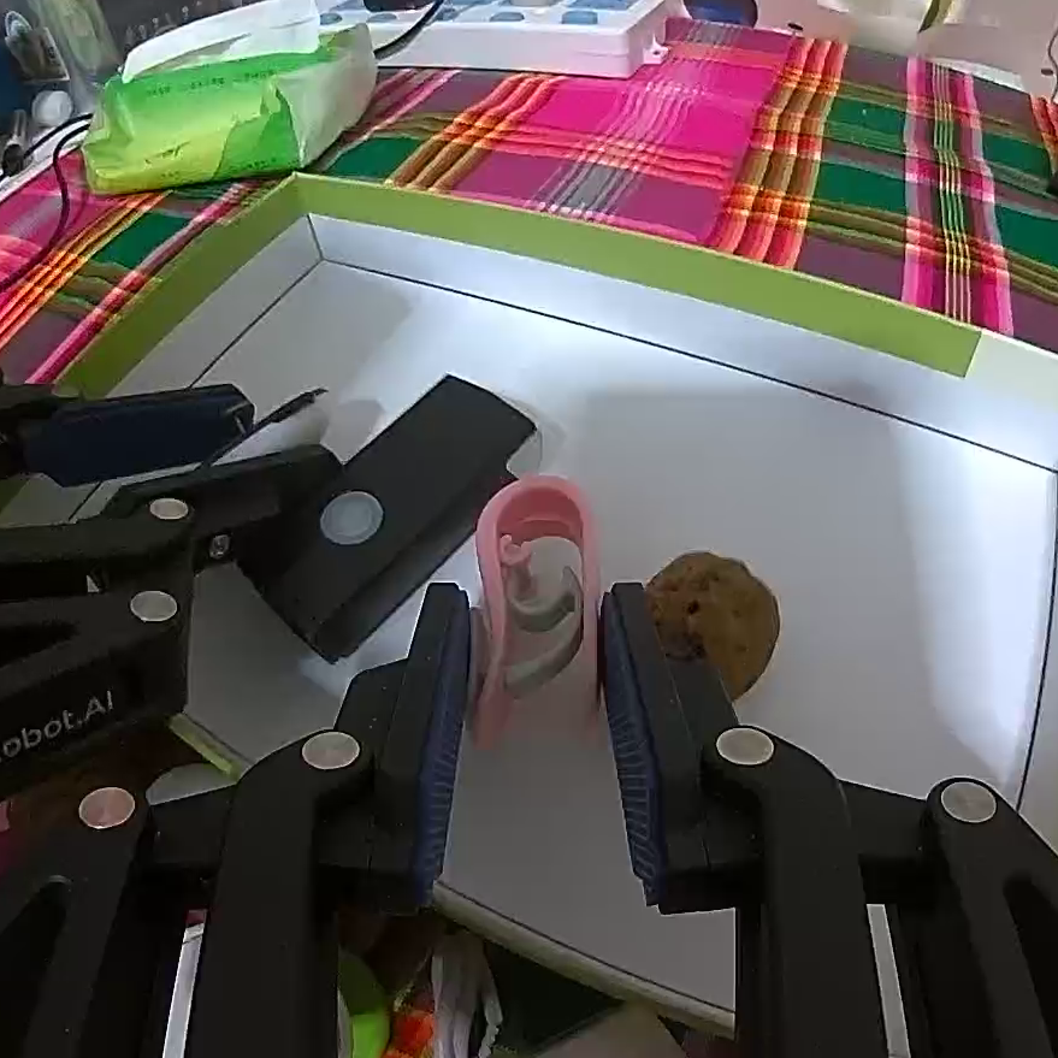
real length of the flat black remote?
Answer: 66 millimeters
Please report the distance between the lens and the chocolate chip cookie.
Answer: 124 millimeters
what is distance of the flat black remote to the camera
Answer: 142 millimeters
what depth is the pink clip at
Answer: 127 millimeters
